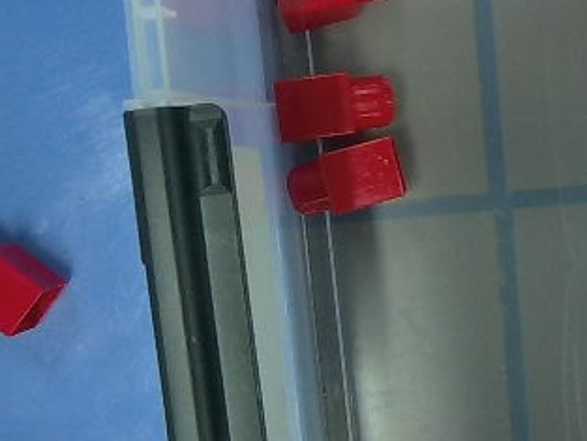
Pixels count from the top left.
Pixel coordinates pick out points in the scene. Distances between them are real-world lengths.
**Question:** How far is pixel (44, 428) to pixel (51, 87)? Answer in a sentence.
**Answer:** My estimate is 18.5 cm.

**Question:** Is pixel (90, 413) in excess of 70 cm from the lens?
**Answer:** No.

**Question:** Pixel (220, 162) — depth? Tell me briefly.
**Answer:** Approximately 30.1 cm.

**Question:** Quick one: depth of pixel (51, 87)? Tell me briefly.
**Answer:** 48.0 cm, roughly.

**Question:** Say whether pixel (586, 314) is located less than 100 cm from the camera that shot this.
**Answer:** Yes.

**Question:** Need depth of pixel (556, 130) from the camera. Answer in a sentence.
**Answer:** The depth is 44.6 cm.

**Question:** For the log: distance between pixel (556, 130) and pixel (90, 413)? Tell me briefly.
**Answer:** About 29.4 cm apart.

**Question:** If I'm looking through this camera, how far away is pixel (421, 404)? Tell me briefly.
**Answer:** Around 46.7 cm.

